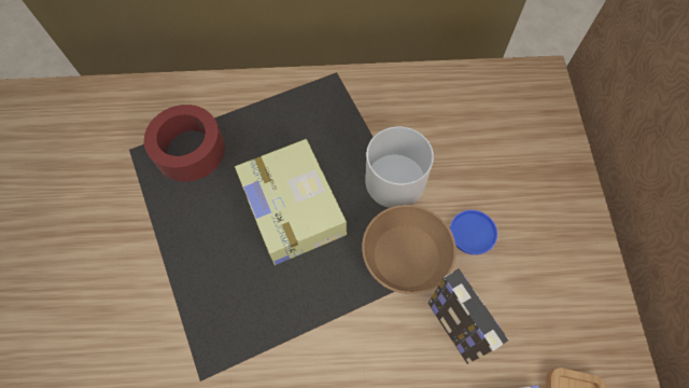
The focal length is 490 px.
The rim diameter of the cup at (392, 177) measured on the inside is 3.6 inches.
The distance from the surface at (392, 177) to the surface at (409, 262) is 5.5 inches.
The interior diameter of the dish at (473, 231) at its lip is 2.6 inches.
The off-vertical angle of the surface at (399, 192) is 0 degrees.
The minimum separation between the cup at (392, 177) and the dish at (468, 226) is 2.4 inches.
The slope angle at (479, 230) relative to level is 0 degrees.
